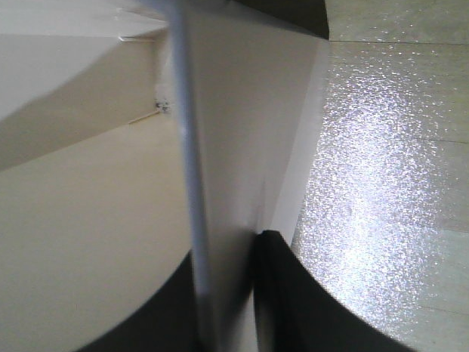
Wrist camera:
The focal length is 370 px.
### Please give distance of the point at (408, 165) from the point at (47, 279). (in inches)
Roughly 19.1 in.

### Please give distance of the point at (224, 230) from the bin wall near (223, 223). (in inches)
Roughly 0.2 in.

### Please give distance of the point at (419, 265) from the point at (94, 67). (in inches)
Roughly 20.6 in.

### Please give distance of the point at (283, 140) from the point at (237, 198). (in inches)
Roughly 2.7 in.

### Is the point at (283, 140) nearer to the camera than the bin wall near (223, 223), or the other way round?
Closer: the bin wall near (223, 223)

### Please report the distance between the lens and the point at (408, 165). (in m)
Somewhere near 0.540 m.

